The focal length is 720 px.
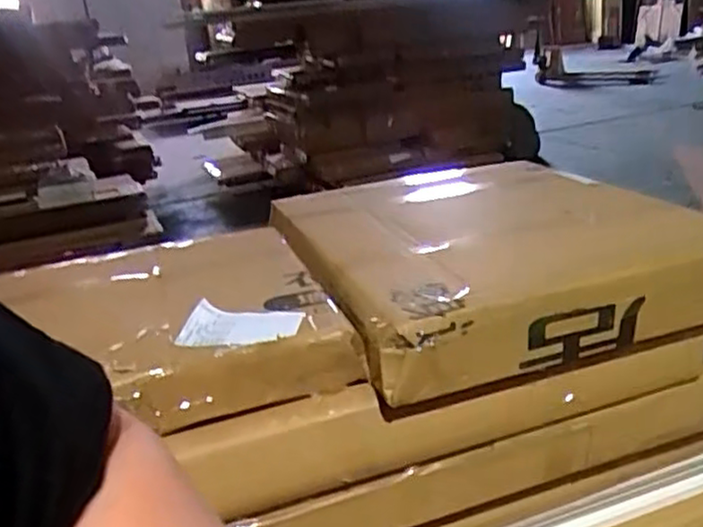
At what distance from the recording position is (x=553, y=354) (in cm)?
79.3

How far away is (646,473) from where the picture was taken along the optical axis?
39.34 inches

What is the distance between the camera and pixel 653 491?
103.4 centimetres

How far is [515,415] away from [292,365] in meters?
0.276

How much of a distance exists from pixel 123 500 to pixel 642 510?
0.975 m

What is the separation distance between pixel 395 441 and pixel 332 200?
0.563m

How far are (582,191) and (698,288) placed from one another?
1.200 feet

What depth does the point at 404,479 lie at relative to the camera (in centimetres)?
82.7

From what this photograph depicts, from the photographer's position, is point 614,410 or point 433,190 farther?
point 433,190

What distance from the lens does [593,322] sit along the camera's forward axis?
79.3 centimetres

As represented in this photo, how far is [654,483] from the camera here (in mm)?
1023

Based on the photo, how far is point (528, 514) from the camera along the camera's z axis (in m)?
0.956

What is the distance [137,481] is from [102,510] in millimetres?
19

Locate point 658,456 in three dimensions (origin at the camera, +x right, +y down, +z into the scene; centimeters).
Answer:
(42.8, 27.0, 97.8)

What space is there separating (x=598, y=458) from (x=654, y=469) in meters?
0.156

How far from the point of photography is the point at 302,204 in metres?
1.312

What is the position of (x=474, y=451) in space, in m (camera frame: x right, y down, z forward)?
(0.147, 0.224, 0.846)

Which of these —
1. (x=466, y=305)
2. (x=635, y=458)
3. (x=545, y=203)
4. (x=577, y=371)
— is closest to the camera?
(x=466, y=305)

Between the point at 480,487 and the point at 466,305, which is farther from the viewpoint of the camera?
the point at 480,487

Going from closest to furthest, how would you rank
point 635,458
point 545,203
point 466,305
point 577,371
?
point 466,305
point 577,371
point 635,458
point 545,203

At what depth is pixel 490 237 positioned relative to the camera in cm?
96.3

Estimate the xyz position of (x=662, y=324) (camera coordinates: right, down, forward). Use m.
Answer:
(0.370, 0.073, 0.835)

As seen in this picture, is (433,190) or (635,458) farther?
(433,190)
